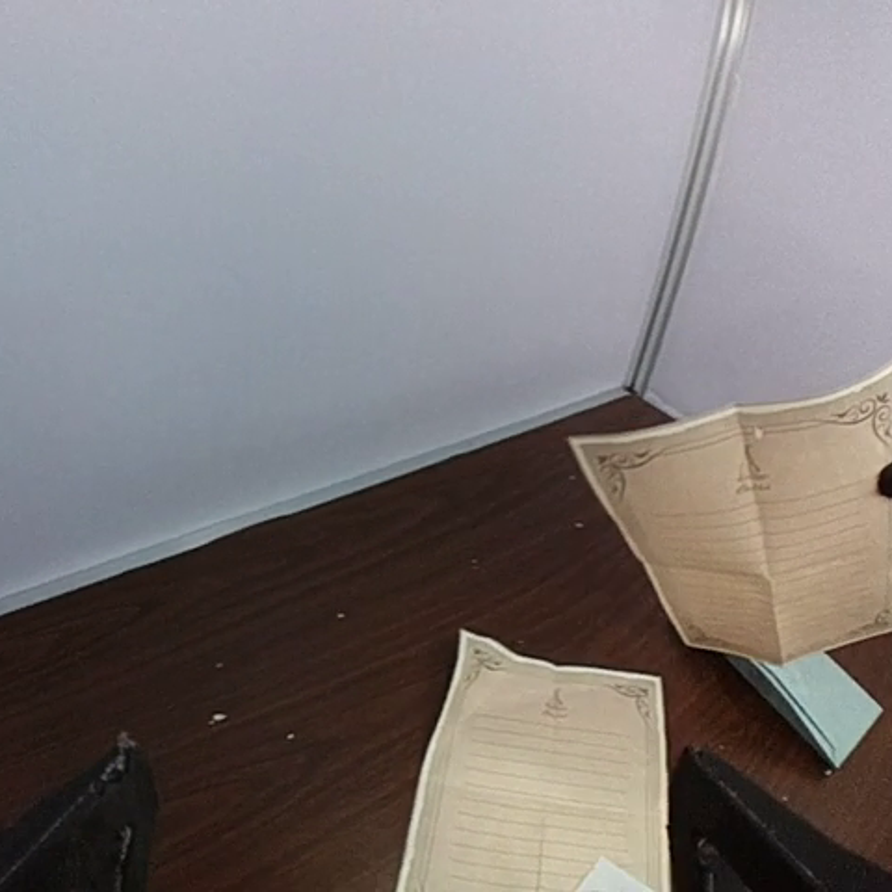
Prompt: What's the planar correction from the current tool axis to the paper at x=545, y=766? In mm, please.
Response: 97 mm right, 284 mm down.

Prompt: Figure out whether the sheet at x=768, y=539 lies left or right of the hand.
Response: Right.

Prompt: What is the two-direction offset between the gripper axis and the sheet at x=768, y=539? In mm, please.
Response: 198 mm right, 78 mm down.

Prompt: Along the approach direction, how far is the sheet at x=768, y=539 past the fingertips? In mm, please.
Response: 202 mm.

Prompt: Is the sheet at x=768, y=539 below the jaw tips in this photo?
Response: No.

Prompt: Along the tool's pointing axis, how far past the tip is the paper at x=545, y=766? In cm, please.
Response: 22.5 cm.

